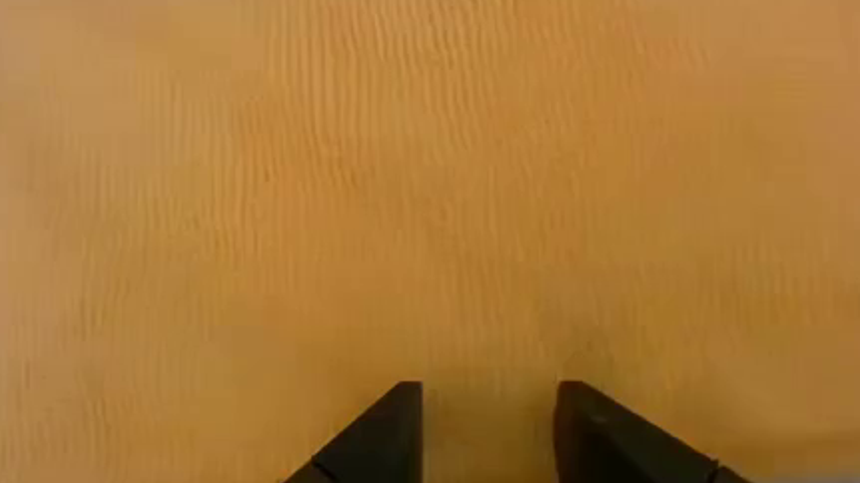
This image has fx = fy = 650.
Prompt: How much distance separates the camera from the cloth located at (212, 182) in centimeters? Return JSON.
Response: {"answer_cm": 13.1}

Prompt: how far to strafe and how far to raise or lower to aim at the cloth
Use centimeters. Return JSON. Use signs: + is left and down.
Response: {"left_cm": 5.4, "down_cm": -3.4}

